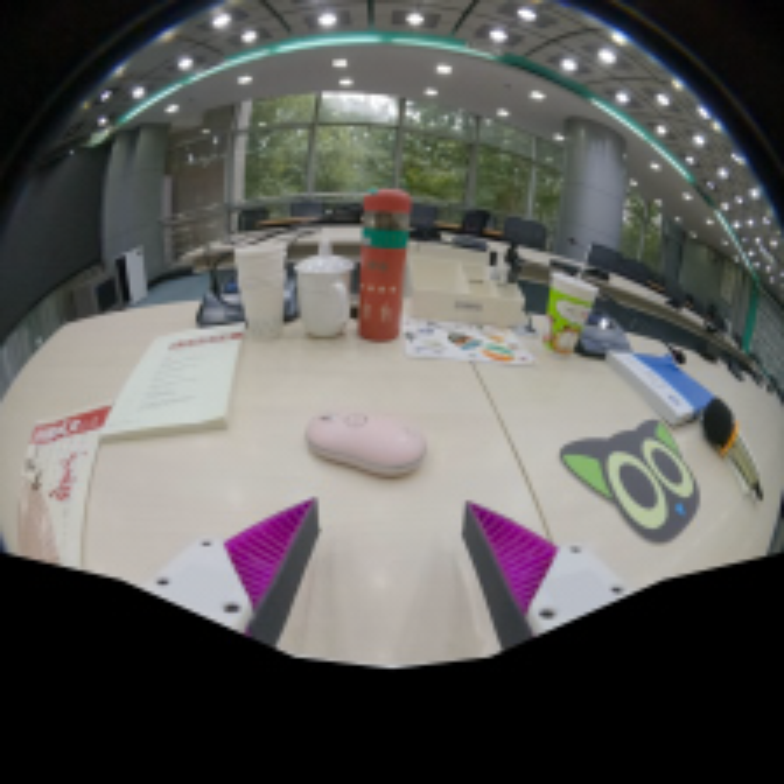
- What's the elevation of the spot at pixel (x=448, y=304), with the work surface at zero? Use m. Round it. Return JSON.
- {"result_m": 0.03}
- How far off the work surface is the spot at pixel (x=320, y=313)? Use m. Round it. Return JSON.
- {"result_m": 0.04}
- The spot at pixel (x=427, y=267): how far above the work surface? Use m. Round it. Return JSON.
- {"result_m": 0.08}
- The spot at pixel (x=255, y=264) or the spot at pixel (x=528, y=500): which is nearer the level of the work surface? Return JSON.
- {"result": "spot at pixel (x=528, y=500)"}
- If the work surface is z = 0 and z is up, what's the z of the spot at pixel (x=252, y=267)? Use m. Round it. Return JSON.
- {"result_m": 0.12}
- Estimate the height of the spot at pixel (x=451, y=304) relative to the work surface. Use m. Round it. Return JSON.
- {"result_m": 0.03}
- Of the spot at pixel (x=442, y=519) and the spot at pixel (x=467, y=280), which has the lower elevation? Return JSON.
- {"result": "spot at pixel (x=442, y=519)"}
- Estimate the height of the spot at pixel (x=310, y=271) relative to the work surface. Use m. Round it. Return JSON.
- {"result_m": 0.11}
